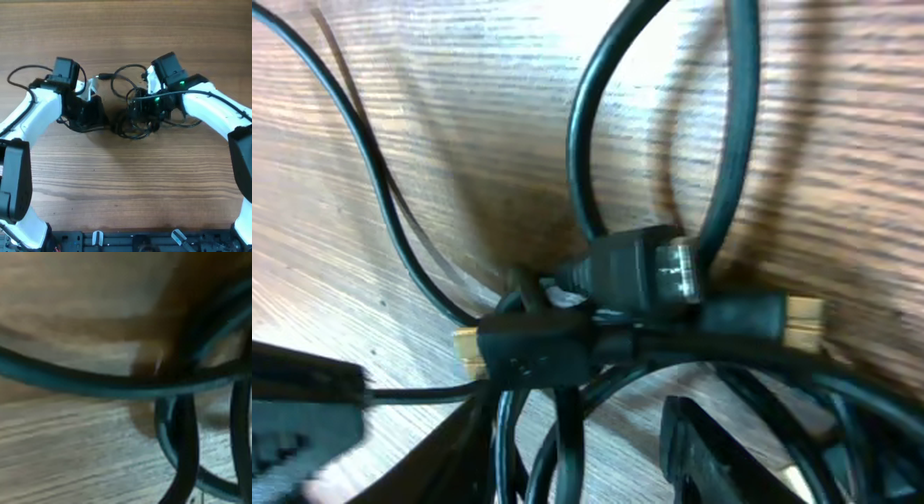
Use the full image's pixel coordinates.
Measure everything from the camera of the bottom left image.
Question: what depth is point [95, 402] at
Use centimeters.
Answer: Roughly 13.3 cm.

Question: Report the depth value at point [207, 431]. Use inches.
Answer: 6.0 in or so.

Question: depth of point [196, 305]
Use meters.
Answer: Somewhere near 0.131 m.

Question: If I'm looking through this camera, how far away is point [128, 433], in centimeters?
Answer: About 14.1 cm from the camera.

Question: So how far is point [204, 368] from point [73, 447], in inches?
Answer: 1.6 in or so.

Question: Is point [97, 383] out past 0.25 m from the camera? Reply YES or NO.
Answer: NO

